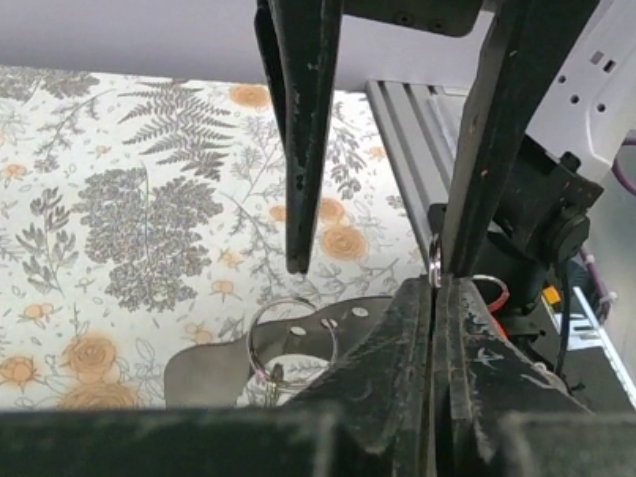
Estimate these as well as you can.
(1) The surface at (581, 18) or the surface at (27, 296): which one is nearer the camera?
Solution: The surface at (581, 18).
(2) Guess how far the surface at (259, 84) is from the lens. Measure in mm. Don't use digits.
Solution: Seven hundred fifty millimetres.
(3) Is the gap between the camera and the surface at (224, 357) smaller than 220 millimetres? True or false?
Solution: False.
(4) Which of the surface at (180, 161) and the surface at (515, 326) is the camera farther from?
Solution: The surface at (180, 161).
